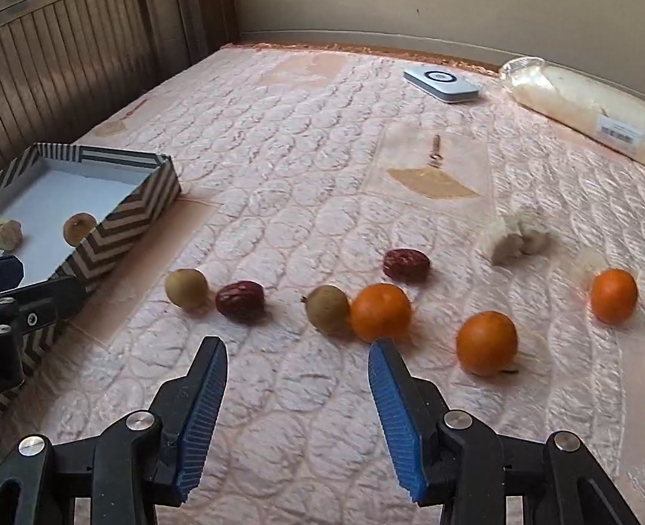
Which object lies further away from the lens, the spot at <557, 372> or the spot at <310, 164>? the spot at <310, 164>
Which object has the greater depth, the spot at <338, 29> or the spot at <20, 229>? the spot at <338, 29>
Say which is more distant from the camera: the spot at <238, 362> or the spot at <286, 225>. the spot at <286, 225>
